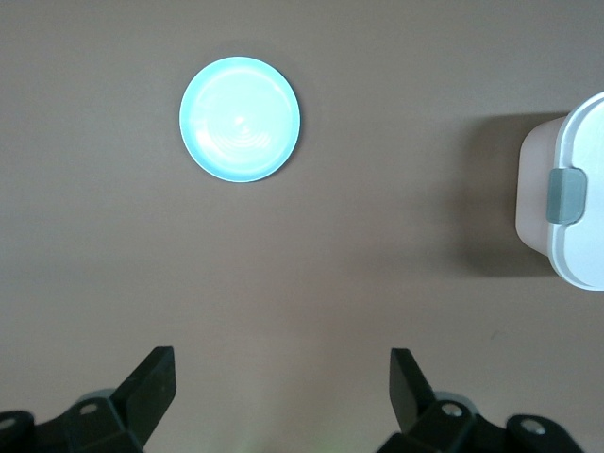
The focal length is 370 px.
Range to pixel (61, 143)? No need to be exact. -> About 59 cm.
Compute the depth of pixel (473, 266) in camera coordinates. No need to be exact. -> About 60 cm.
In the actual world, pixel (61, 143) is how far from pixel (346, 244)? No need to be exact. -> About 49 cm.
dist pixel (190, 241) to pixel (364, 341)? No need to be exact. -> About 34 cm.
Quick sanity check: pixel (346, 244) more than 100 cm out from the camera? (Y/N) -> N.
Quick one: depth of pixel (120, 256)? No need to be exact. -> About 62 cm.
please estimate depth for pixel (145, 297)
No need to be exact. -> About 63 cm.
